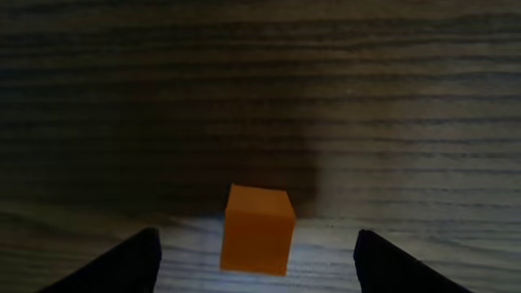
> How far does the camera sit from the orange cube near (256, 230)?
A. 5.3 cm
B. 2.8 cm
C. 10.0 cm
C
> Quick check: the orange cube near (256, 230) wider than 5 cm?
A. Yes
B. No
B
